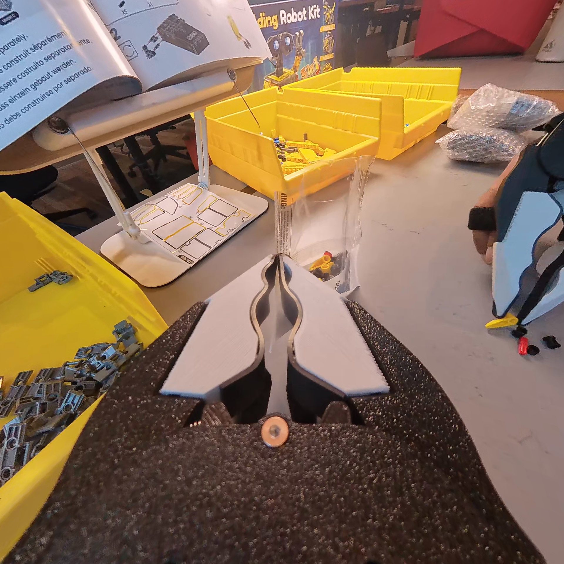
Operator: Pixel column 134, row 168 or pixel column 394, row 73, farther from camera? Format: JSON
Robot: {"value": "pixel column 134, row 168"}
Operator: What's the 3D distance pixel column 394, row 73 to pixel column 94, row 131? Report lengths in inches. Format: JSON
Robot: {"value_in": 24.4}
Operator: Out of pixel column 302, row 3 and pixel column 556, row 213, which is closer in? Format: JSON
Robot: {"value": "pixel column 556, row 213"}
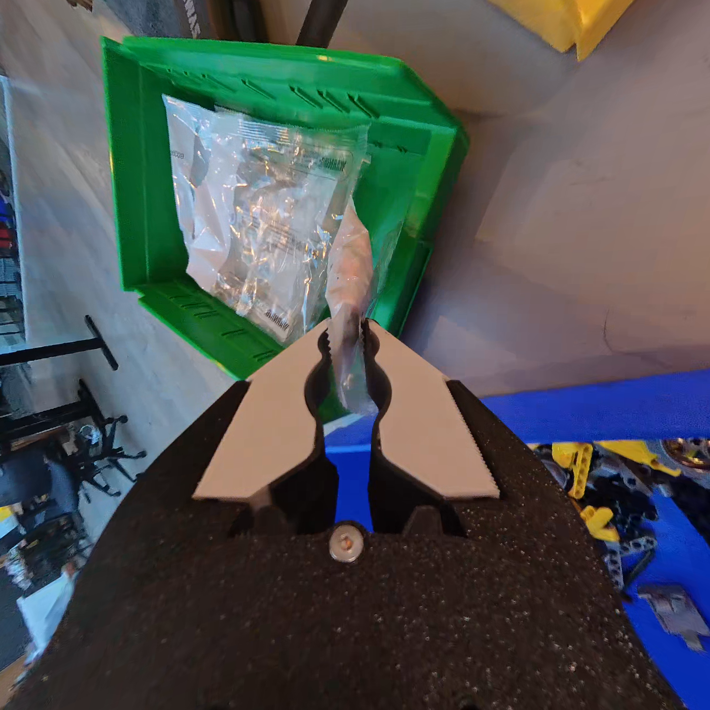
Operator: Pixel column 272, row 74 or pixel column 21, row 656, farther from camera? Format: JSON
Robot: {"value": "pixel column 21, row 656"}
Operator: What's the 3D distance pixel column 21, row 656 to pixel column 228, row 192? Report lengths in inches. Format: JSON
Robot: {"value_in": 278.6}
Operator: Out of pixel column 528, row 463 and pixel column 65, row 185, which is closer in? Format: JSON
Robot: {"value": "pixel column 528, row 463"}
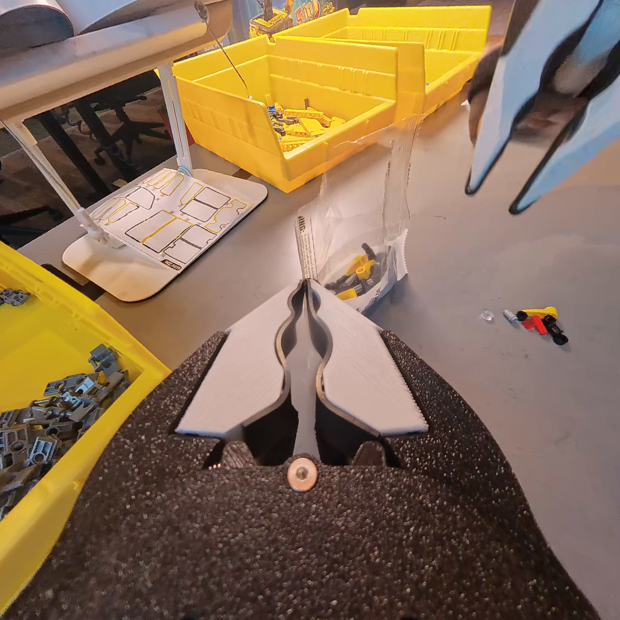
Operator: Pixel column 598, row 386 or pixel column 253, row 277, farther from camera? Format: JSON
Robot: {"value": "pixel column 253, row 277"}
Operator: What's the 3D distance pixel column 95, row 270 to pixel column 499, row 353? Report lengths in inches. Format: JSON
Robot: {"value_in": 15.6}
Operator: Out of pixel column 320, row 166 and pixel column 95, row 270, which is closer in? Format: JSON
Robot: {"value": "pixel column 95, row 270"}
